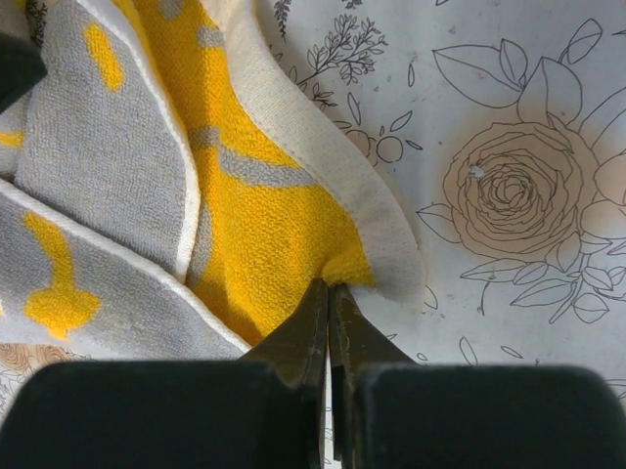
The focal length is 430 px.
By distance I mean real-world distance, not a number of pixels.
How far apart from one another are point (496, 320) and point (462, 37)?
0.280 ft

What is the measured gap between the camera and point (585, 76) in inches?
4.04

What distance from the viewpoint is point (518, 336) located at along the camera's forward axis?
5.19 inches

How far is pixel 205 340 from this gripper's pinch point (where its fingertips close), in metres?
0.059

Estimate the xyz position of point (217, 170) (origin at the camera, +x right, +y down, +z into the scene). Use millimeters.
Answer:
(-33, -22, 150)

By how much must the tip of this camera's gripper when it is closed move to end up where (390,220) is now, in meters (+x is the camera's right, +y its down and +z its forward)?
(0.018, -0.024, -0.017)

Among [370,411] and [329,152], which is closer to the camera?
[370,411]

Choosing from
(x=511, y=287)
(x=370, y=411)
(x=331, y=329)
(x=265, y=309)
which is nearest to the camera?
(x=370, y=411)

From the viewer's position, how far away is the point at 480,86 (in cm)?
11.3

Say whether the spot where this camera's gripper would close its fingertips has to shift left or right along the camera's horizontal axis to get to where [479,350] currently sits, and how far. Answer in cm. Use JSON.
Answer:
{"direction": "right", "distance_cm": 5.0}

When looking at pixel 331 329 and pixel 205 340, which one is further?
pixel 205 340

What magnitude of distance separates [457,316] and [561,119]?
67mm

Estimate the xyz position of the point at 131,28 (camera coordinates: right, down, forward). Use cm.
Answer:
(-5.9, -6.7, 14.1)

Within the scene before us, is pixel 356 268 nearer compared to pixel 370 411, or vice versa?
pixel 370 411

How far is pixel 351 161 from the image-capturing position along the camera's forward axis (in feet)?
0.427

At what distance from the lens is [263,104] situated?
131 mm

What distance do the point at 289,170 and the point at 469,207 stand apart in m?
0.057

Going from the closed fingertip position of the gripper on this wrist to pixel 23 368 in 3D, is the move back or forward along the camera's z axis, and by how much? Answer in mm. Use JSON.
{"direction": "forward", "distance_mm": 112}

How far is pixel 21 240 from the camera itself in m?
0.183

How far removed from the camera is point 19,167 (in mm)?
178

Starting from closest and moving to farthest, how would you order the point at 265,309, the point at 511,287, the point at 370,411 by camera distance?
the point at 370,411 → the point at 511,287 → the point at 265,309

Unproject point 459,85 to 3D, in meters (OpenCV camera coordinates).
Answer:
(0.040, -0.041, 0.115)

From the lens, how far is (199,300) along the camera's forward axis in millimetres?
168

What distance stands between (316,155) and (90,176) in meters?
0.095

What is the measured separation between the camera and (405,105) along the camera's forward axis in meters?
0.122

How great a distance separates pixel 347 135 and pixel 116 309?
12.2 cm

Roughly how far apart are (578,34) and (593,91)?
0.014 m
